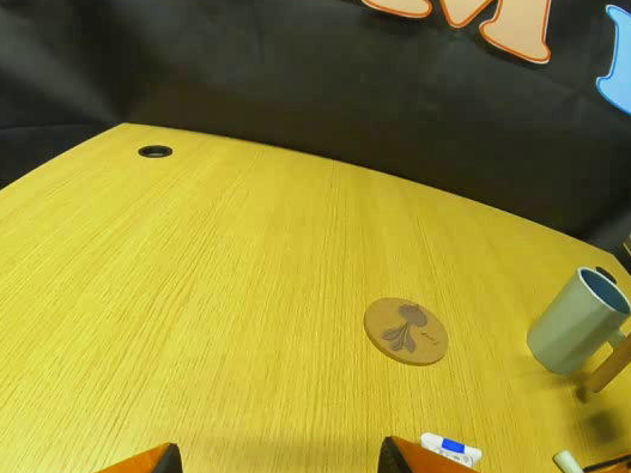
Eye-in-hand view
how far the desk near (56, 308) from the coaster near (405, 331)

roughly 31.0 cm

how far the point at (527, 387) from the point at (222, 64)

roughly 67.0 cm

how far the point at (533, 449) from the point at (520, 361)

roughly 12.0 cm

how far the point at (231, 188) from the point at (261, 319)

roughly 26.3 cm

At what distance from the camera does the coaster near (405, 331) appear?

roughly 34.0 cm

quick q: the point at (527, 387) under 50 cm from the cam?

yep

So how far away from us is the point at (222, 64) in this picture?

roughly 57.7 cm

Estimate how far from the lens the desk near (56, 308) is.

roughly 25.7 cm

